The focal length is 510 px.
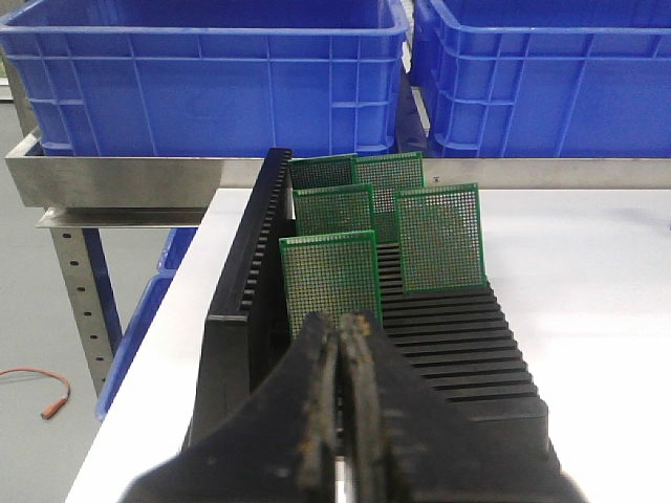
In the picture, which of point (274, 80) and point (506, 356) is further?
point (274, 80)

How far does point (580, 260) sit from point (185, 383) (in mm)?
357

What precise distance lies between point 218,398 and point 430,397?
21.0 centimetres

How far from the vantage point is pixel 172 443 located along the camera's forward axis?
0.30 m

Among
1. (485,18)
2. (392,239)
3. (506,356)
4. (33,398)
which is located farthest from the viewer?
(33,398)

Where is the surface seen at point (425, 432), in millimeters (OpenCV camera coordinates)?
(12, 27, 67)

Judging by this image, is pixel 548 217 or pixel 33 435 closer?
pixel 548 217

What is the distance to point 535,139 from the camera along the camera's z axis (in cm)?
59.8

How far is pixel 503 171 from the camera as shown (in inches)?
23.94

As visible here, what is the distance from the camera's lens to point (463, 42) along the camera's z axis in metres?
0.53

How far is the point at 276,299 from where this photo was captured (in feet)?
1.11

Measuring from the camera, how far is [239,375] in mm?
261

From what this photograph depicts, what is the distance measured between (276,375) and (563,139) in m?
0.59

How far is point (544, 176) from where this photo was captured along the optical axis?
611 mm

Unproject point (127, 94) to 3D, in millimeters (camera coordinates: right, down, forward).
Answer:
(-225, -144, 558)

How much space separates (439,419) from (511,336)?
273mm

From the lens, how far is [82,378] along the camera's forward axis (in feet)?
4.54

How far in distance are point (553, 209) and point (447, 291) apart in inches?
10.23

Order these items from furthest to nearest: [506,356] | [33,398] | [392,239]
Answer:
1. [33,398]
2. [392,239]
3. [506,356]

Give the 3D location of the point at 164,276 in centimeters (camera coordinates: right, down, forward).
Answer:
(-33.9, 9.4, 101.5)

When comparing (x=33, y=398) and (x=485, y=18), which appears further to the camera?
(x=33, y=398)

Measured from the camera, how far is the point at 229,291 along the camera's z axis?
269 millimetres

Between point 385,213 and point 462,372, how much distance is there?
0.564 feet
